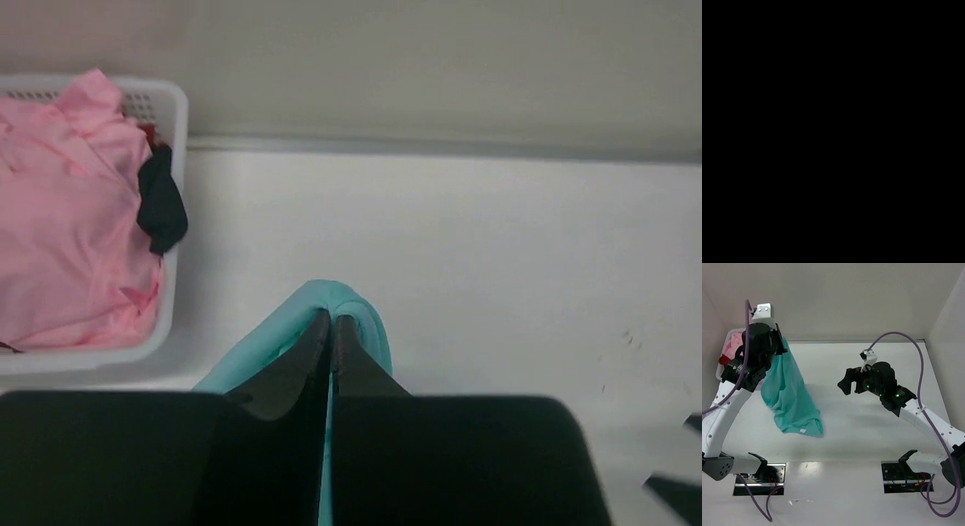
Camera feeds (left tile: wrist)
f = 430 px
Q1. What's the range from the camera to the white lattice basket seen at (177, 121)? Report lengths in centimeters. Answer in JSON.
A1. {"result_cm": 50.5}

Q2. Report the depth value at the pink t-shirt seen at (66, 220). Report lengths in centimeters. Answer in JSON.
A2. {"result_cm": 42.6}

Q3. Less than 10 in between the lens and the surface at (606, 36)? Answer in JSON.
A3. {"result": false}

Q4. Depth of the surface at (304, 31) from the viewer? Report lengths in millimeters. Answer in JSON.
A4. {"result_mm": 485}

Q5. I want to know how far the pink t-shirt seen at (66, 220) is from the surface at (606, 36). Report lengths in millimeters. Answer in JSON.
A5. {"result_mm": 642}

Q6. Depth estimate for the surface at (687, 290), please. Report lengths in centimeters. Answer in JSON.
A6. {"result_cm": 61.8}

